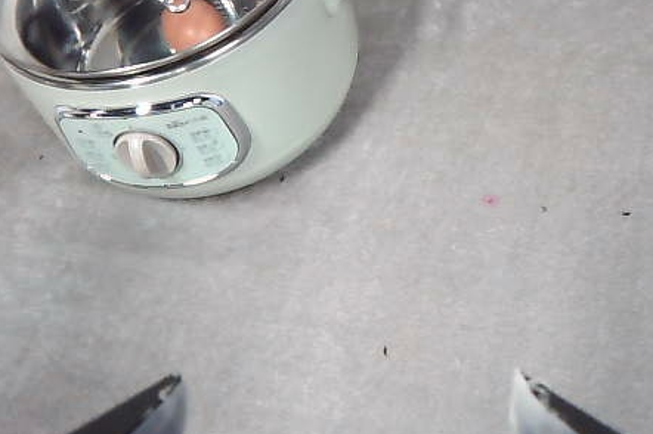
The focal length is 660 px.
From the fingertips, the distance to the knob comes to 33.5 centimeters.
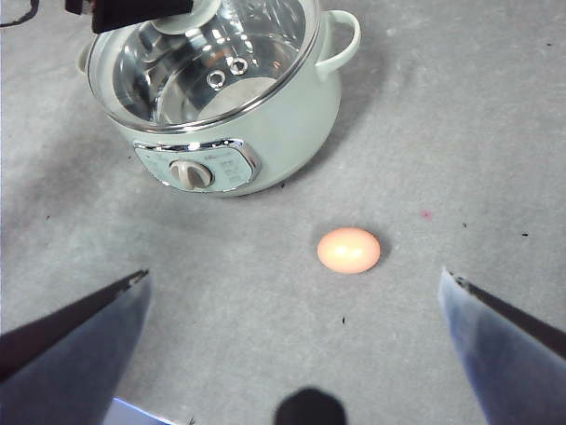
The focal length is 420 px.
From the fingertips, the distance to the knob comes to 28.9 centimeters.
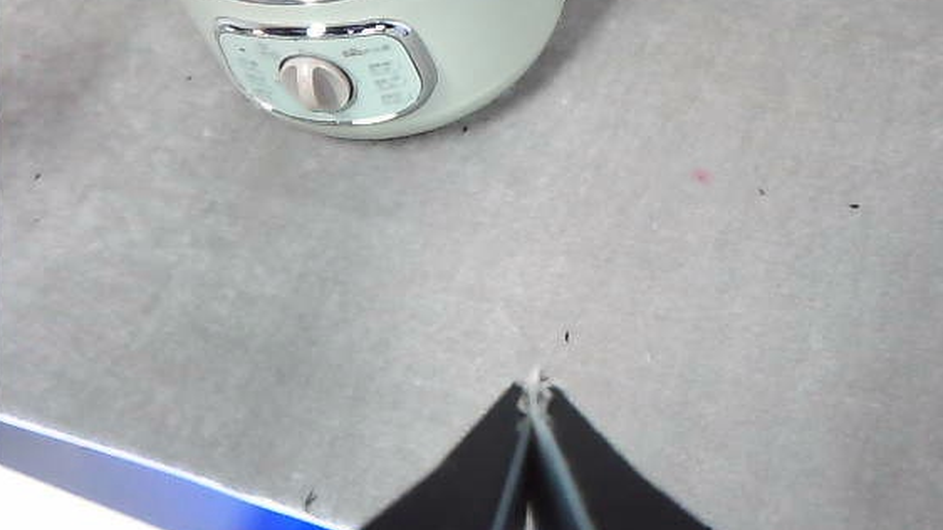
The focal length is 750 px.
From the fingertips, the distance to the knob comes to 33.2 centimeters.
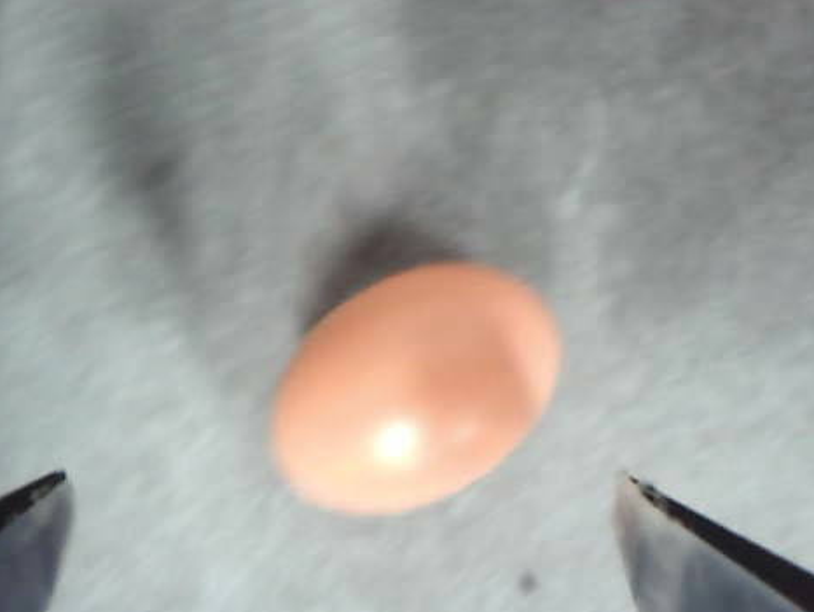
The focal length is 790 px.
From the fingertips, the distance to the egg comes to 3.0 centimeters.
